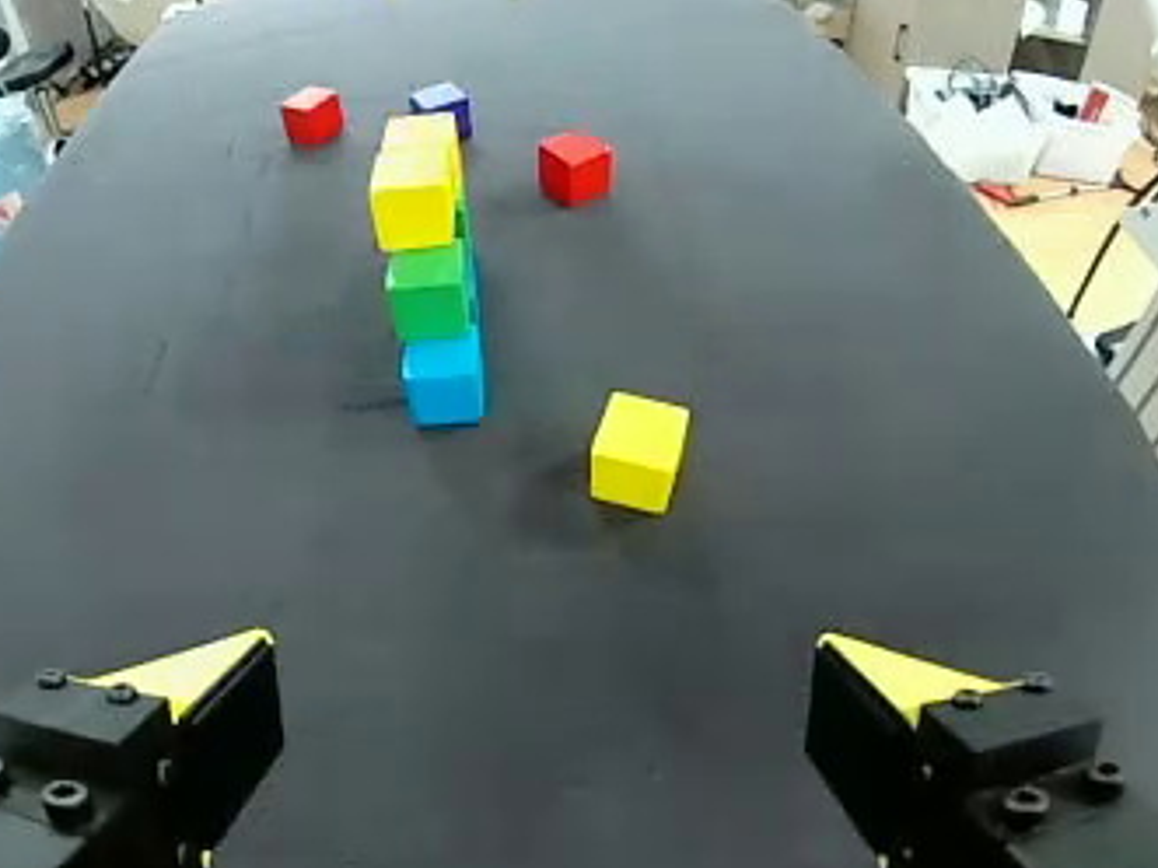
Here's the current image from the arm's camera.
Which side of the smooth green cube at (425, 281) is the yellow cube at (641, 432) on, right or left?
Options: right | left
Answer:
right
Moving straight at a fixed speed, which of the yellow cube at (641, 432) or the red cube at (572, 159) would take the camera more seconds to touch?
Options: the yellow cube | the red cube
Answer:
the red cube
Which way, right or left, would the smooth green cube at (425, 281) travel in the picture if someone kicked it straight away from the yellow cube at (641, 432)?
Options: right | left
Answer:
left
Which direction should the yellow cube at (641, 432) be pushed, away from the camera or toward the camera, so it ends up the same distance from the lens as the red cube at (572, 159)?
Options: toward the camera | away from the camera
Answer:
away from the camera
